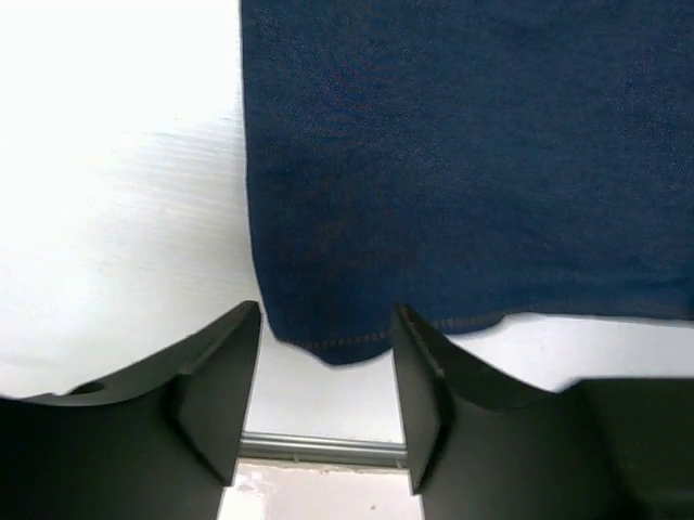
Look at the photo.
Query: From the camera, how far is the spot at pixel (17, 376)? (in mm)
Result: 297
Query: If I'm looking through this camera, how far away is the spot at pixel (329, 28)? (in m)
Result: 0.208
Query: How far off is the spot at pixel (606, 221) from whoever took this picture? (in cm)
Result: 26.2
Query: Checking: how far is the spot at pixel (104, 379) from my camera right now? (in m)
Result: 0.082
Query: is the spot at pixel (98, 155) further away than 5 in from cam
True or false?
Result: true
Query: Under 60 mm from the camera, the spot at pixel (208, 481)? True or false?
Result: false
